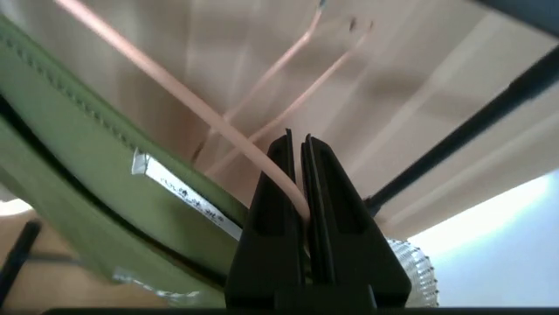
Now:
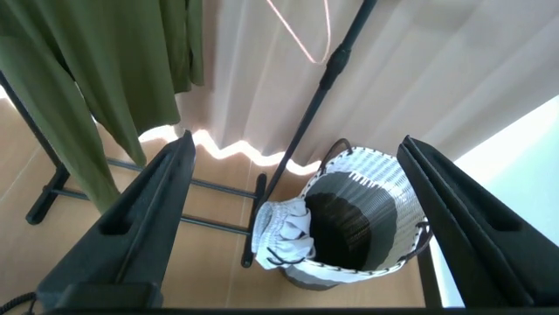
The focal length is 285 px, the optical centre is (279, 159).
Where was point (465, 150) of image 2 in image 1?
[453, 211]
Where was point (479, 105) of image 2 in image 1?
[471, 179]
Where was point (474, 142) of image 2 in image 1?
[463, 205]
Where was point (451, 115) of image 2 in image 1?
[443, 187]
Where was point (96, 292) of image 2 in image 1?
on the gripper
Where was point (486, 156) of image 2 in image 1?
[476, 221]
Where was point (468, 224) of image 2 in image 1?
on the gripper
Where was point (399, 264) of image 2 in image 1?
out of view
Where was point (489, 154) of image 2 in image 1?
[479, 219]
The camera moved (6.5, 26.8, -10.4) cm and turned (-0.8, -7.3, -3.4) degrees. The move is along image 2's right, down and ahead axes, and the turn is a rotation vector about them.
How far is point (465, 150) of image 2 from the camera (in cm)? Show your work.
Match in image 1: (453, 211)
Lens distortion: small
Without the rotation = (453, 211) rotated by (0.8, 7.3, 3.4) degrees = (503, 224)
Disparity in y = 224 − 150 = 74 px
Pixels from centre = 224 − 159 = 65 px
Depth = (focal length × move down − pixels from centre × move ahead) ÷ disparity = (285 × 26.8 − 65 × (-10.4)) ÷ 74 = (7638 − (-676)) ÷ 74 = 8314 ÷ 74 = 112.4 cm
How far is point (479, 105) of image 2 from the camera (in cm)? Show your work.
Match in image 1: (471, 179)
Lens distortion: small
Without the rotation = (471, 179) rotated by (0.8, 7.3, 3.4) degrees = (527, 191)
Disparity in y = 191 − 105 = 86 px
Pixels from centre = 191 − 159 = 32 px
Depth = (focal length × move down − pixels from centre × move ahead) ÷ disparity = (285 × 26.8 − 32 × (-10.4)) ÷ 86 = (7638 − (-332.8)) ÷ 86 = 7970.8 ÷ 86 = 92.7 cm
